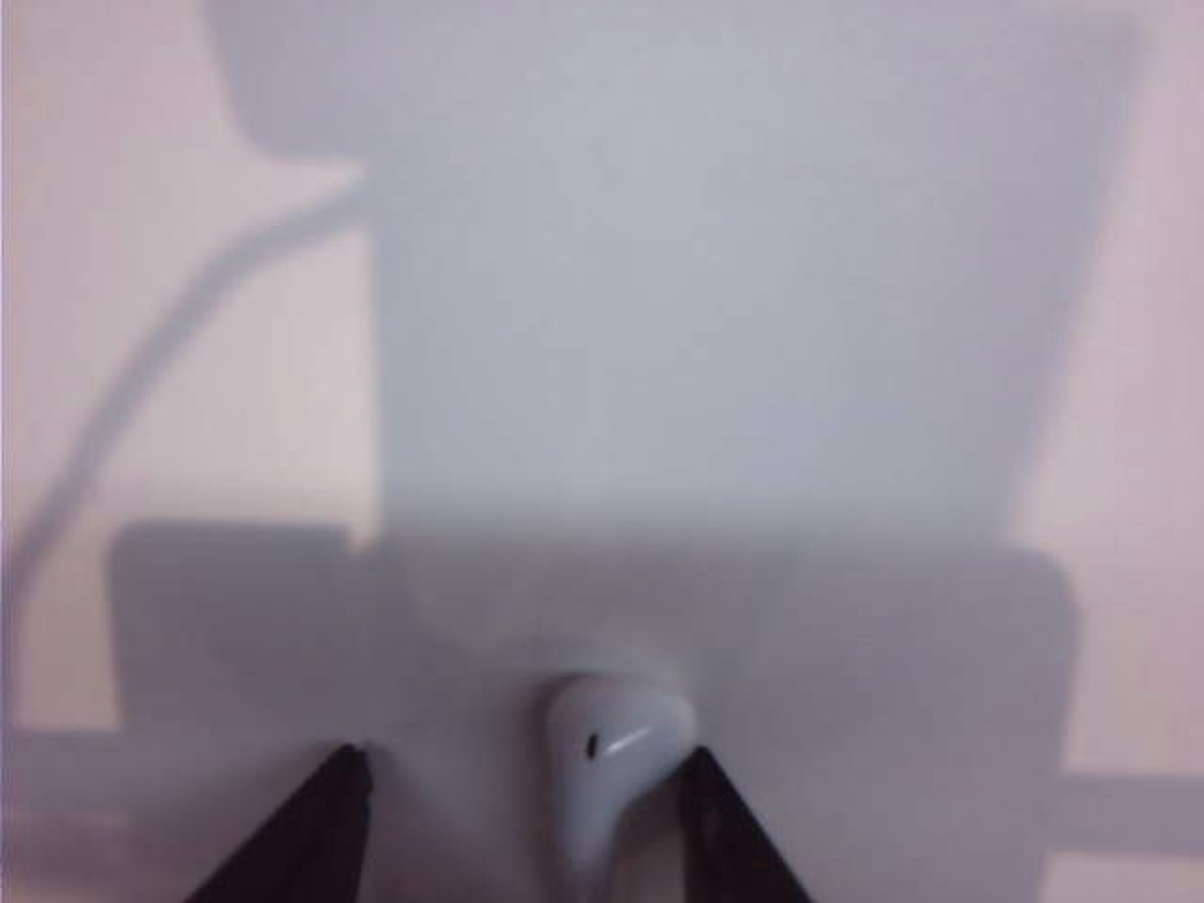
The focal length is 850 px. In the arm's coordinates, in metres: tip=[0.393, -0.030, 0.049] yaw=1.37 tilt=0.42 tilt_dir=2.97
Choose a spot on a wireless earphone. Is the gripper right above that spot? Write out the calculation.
Wireless earphone: at (612, 755)
Spot straight below the gripper: (536, 766)
Offset right in the picture: about 0.009 m
Offset up in the picture: about 0.003 m
Picture right, in the arm's axes = (cos(yaw), sin(yaw)) = (cos(1.37), sin(1.37)) = (0.199, 0.980)
Picture up, in the arm's axes = (-sin(yaw), cos(yaw)) = (-0.980, 0.199)
Move = offset right * picture right + offset up * picture up = 0.009 * (0.199, 0.980) + 0.003 * (-0.980, 0.199) = (-0.001, 0.009) m
New position = tip + move = (0.393, -0.030) + (-0.001, 0.009) = (0.392, -0.021) m
Distance to move = sqrt((-0.001)^2 + 0.009^2) = 0.009 m
Lined up (within 0.02 m)? 0.009 < 0.02, so yes
